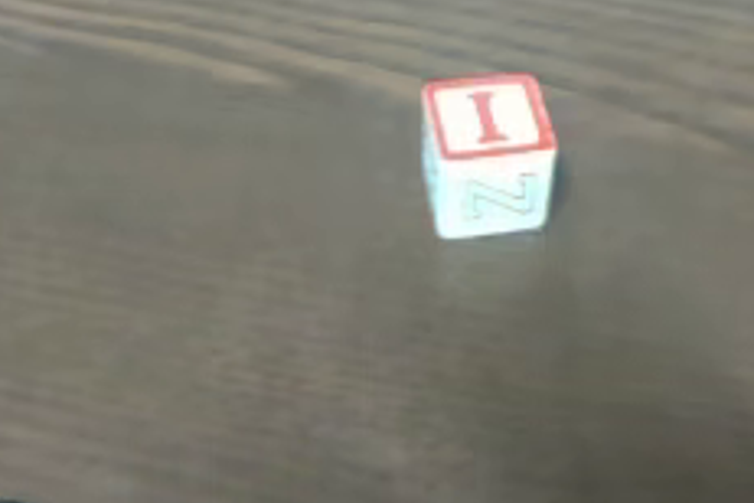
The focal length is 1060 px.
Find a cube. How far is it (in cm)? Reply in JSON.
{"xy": [484, 109], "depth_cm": 27.7}
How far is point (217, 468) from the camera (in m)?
0.23
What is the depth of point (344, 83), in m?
0.32
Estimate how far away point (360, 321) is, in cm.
26.4
